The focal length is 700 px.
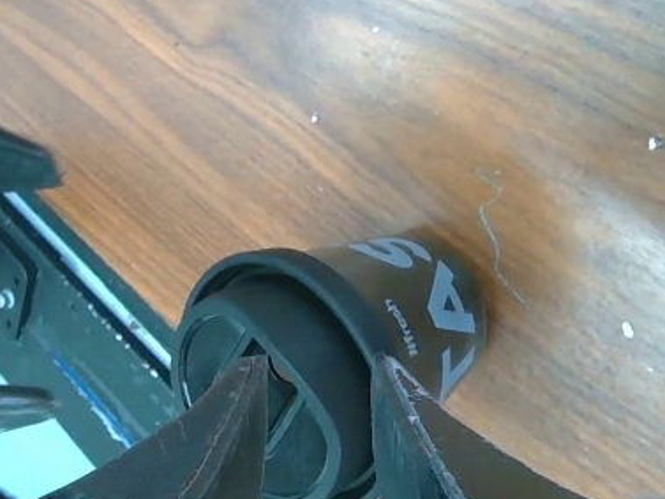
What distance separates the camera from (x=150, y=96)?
1.185 ft

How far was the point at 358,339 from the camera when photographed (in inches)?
7.39

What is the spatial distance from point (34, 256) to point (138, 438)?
140 mm

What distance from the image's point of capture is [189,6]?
0.331m

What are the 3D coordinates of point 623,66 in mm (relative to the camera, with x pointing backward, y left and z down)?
(-225, -93, -59)

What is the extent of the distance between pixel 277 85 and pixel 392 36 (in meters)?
0.062

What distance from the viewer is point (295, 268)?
19.8cm

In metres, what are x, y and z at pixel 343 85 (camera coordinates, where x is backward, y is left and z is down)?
(-0.290, -0.004, -0.068)

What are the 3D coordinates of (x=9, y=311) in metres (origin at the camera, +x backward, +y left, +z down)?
(-0.482, 0.227, 0.043)

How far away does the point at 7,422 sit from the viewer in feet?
0.512

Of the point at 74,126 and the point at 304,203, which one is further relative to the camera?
the point at 74,126

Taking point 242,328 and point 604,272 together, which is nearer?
point 242,328

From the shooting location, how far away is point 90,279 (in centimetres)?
43.6

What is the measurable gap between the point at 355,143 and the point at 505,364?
0.357 ft

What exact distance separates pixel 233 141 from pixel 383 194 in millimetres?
86

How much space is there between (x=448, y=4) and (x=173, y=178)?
0.573 feet

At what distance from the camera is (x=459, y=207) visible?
0.887 feet

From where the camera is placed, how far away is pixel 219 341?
207 mm

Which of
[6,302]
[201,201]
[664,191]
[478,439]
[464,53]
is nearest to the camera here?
[478,439]

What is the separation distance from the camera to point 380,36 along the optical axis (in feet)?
0.901

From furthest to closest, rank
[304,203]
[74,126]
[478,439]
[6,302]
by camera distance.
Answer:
[6,302], [74,126], [304,203], [478,439]

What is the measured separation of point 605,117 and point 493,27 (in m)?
0.051

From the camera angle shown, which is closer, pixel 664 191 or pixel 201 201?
pixel 664 191
